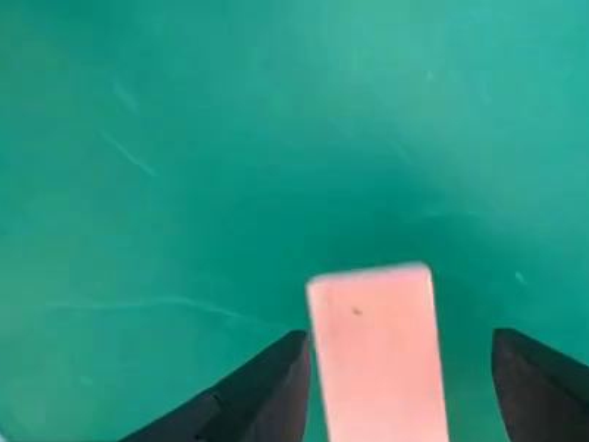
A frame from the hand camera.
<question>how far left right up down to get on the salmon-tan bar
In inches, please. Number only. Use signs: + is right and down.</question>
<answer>-0.2, 0.4</answer>
